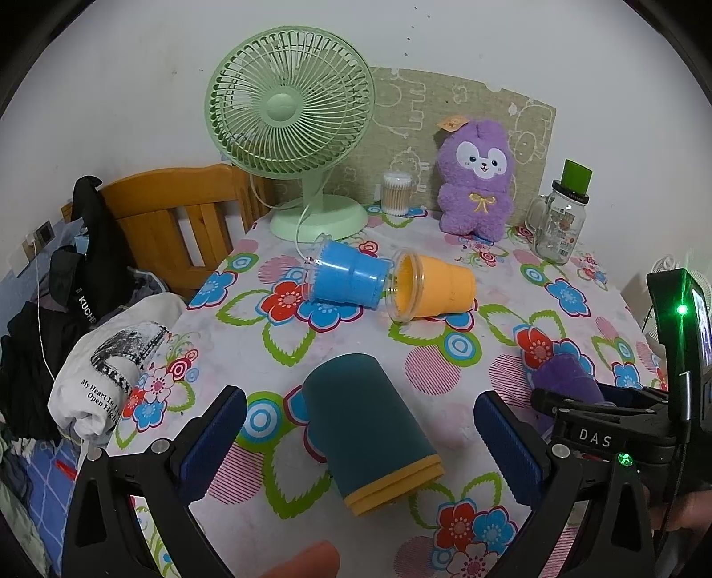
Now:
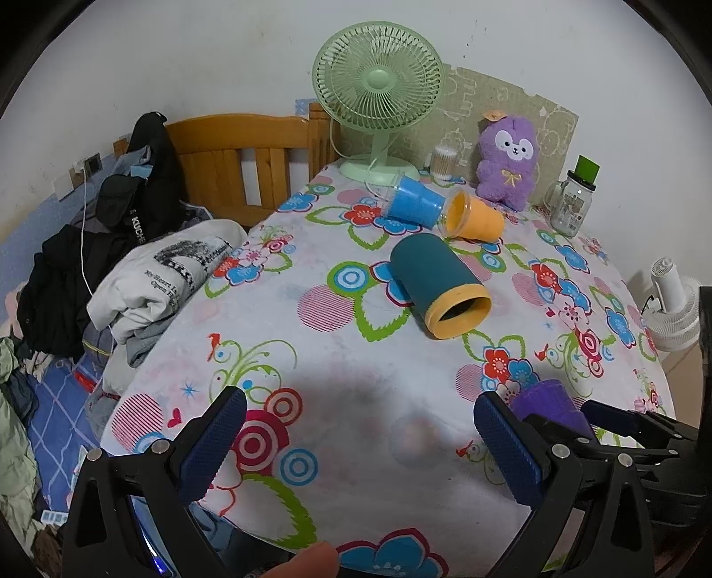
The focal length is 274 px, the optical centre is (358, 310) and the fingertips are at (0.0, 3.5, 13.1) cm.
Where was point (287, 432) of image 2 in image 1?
out of view
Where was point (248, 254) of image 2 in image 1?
[153, 383]
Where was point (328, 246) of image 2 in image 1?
[235, 367]
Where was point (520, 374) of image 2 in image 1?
[489, 530]
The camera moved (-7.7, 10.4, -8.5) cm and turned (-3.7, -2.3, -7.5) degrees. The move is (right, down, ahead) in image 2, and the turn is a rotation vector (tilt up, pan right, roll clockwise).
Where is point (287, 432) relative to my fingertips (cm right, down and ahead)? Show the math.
Same point in image 1: out of view, so can't triangulate
Estimated depth ≈ 18.2 cm
Right of the camera ≈ -5.2 cm
Down from the camera ≈ 8.9 cm
From the fingertips = (right, down, depth) - fingertips = (-5.2, 8.9, 18.2) - (0.0, 3.5, 13.1) = (-5.2, 5.4, 5.1) cm
Is that point where the fingertips would close? no
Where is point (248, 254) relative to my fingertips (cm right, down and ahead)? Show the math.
Same point in image 1: (153, 383)
Lens distortion: too large to triangulate
Estimated depth ≈ 31.8 cm
Right of the camera ≈ -13.6 cm
Down from the camera ≈ -7.1 cm
From the fingertips = (right, down, depth) - fingertips = (-13.6, -7.1, 31.8) - (0.0, 3.5, 13.1) = (-13.6, -10.6, 18.7) cm
Is that point where the fingertips would close? no
